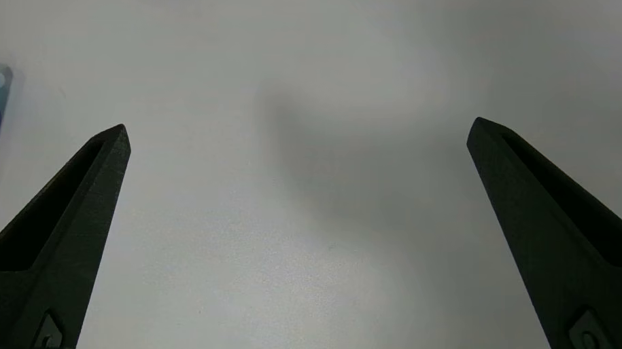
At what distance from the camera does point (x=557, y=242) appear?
93 millimetres
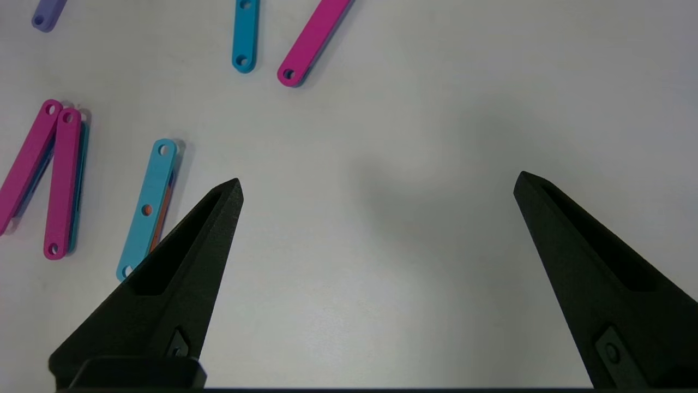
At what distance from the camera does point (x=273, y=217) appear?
279 millimetres
